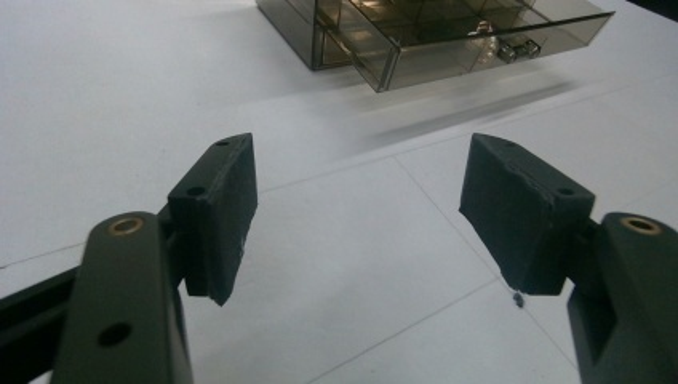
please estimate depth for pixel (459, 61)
8.9 in

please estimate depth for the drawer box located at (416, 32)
11.6 in

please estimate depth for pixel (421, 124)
9.6 in

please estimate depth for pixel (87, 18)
11.1 in

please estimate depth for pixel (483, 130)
9.8 in

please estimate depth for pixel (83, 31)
10.5 in

